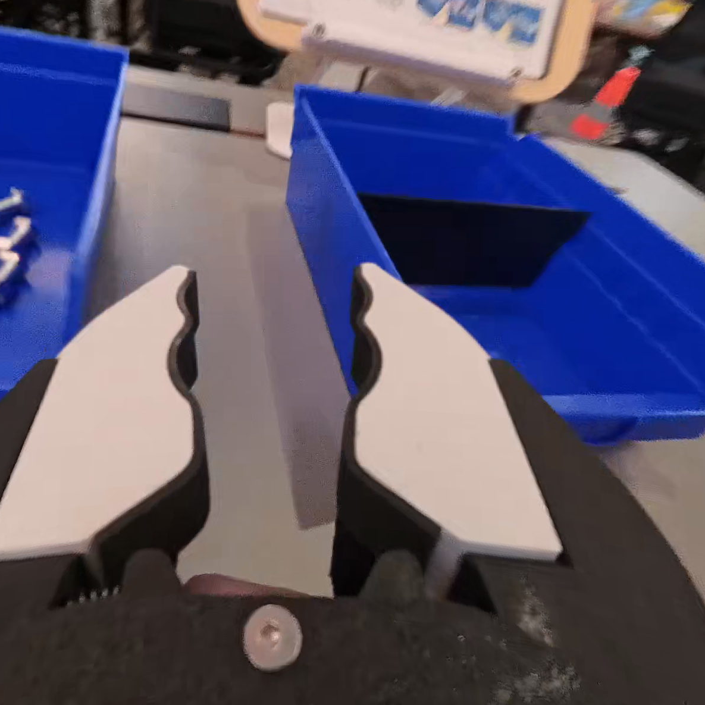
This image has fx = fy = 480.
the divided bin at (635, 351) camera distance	13.5 in.
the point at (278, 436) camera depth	10.2 in.
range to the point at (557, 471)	3.1 in.
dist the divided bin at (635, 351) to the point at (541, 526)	12.4 in.
